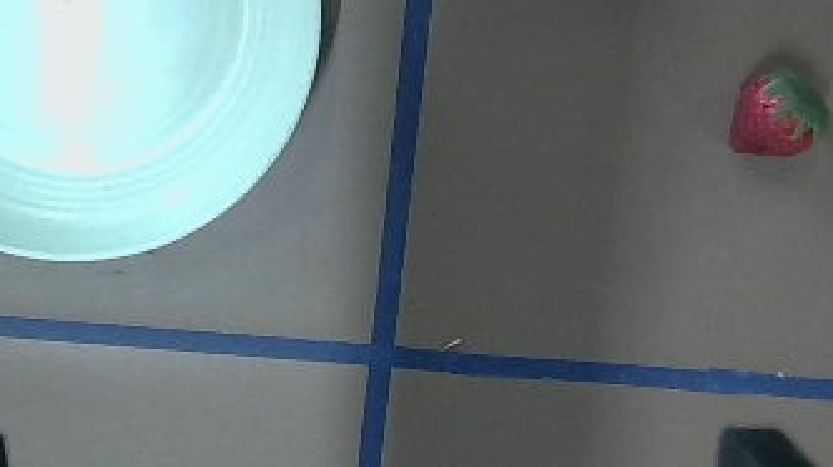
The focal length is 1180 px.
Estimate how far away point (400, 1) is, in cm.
44.6
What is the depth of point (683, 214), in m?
0.468
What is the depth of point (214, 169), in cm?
45.2
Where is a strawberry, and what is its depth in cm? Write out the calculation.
Location: (784, 111)
Opposite edges: (779, 71), (779, 154)
Size in pixels = 154 - 71 = 83 px
Physical size: about 3.0 cm
Depth = focal length * physical size / size in pixels = 1180 * 3.0 / 83 = 42.7 cm
